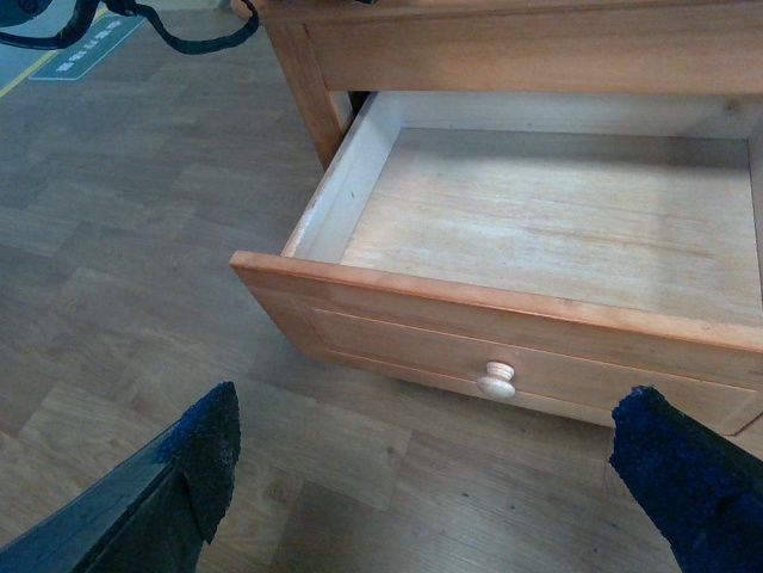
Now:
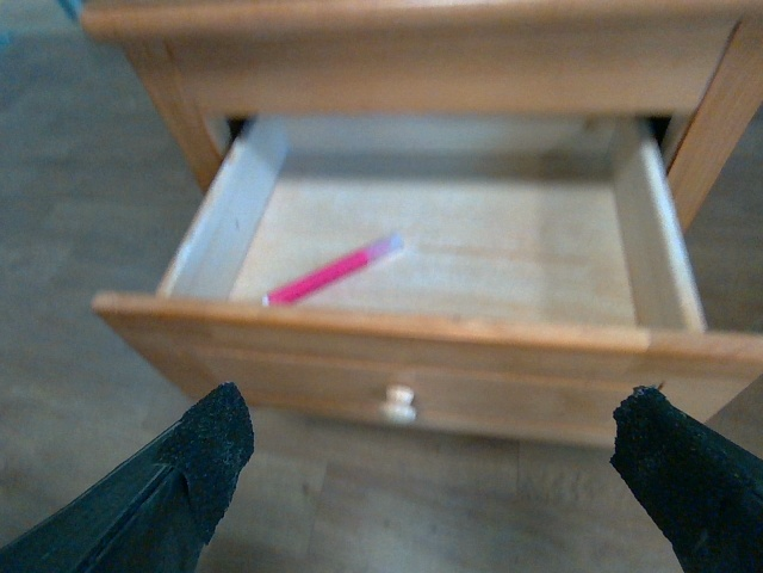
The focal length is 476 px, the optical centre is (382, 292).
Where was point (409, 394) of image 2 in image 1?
[509, 371]
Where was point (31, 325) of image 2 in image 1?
[160, 275]
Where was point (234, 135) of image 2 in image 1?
[356, 110]
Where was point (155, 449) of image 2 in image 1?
on the gripper
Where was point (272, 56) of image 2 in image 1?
[402, 34]
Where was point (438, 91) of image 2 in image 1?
[566, 69]
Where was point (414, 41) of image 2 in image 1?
[547, 18]
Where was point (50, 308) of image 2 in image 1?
[176, 261]
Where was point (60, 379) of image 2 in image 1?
[181, 324]
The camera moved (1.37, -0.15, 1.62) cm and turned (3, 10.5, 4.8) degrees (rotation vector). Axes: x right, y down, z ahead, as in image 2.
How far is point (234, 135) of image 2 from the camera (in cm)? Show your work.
In image 1: (356, 110)
Lens distortion: small
With the camera's turn undone = (356, 110) rotated by (-3, -10.5, -4.8) degrees = (254, 140)
Shift in x = 254 - 234 = 20 px
Pixels from centre = 254 - 382 = -128 px
Depth = (focal length · move right - pixels from centre · move ahead) / shift = (476 · 1.37 - (-128) · 1.62) / 20 = (652.12 - (-207.36)) / 20 = 859.48 / 20 = 43.0 cm
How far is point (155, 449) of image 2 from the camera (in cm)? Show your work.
In image 1: it moves with the camera, so can't triangulate
Depth by eye ≈ 7.5 cm
